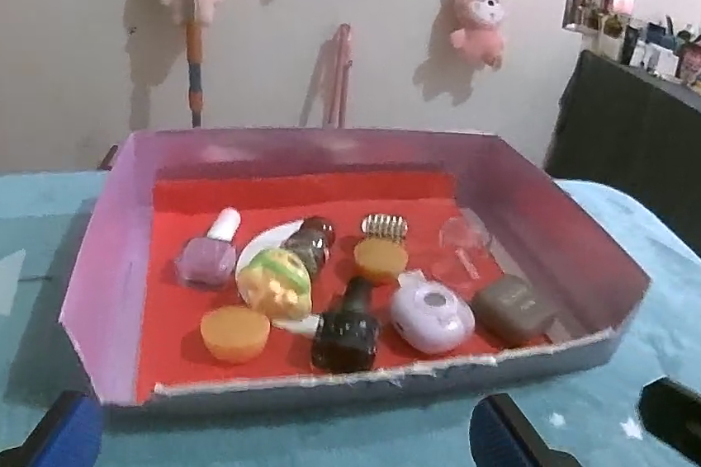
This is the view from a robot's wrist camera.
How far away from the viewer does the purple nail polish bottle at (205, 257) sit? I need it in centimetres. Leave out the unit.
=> 32.8
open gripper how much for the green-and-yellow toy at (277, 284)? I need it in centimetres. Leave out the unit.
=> 4.3
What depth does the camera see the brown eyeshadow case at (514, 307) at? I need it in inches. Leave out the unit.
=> 11.7
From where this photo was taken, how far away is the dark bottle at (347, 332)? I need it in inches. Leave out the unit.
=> 10.7
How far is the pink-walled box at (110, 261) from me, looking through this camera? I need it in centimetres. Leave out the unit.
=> 29.3
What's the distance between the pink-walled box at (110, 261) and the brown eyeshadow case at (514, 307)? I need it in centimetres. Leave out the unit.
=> 25.0
